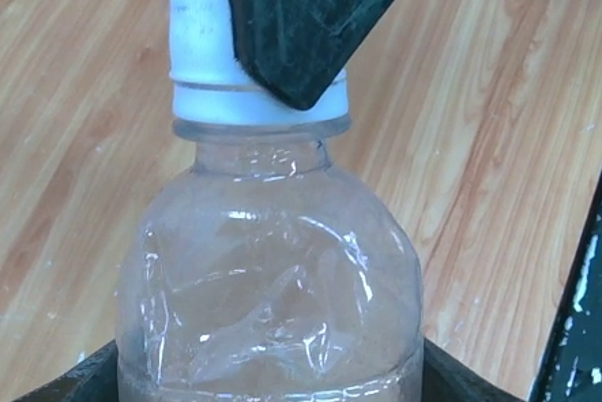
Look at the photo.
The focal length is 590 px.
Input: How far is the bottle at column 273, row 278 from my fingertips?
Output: I estimate 1.9 inches.
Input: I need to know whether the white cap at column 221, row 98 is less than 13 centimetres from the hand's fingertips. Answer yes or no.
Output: yes
